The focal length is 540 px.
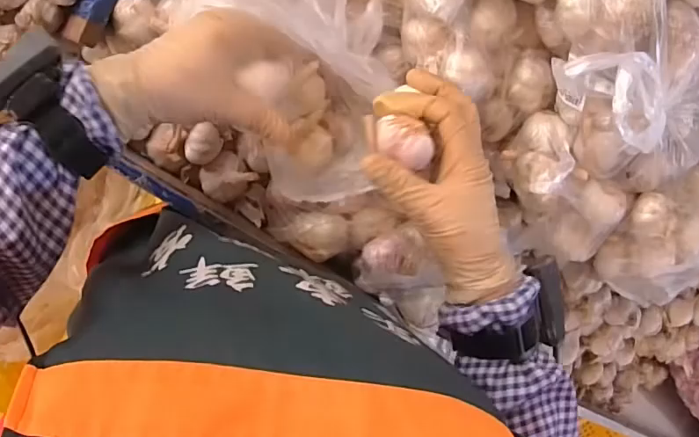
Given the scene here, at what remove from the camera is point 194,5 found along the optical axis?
1.204 feet

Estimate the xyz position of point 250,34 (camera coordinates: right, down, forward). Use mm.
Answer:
(-67, -127, 354)

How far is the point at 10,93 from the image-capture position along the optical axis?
0.280 m

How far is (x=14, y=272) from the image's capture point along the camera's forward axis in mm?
304

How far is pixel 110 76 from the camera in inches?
11.99

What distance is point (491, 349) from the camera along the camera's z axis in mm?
388

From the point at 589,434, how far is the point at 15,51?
1.094m

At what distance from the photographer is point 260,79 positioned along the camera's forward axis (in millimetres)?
367

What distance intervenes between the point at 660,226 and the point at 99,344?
0.426 meters

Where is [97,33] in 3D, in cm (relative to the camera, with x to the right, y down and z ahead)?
(-20.9, -15.3, 39.8)

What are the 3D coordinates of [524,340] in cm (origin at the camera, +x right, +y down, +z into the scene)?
(13.0, 9.1, 38.1)

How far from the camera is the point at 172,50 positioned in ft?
1.081

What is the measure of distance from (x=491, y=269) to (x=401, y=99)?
0.134 metres

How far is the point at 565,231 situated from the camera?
0.445 m

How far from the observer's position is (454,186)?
35.4cm
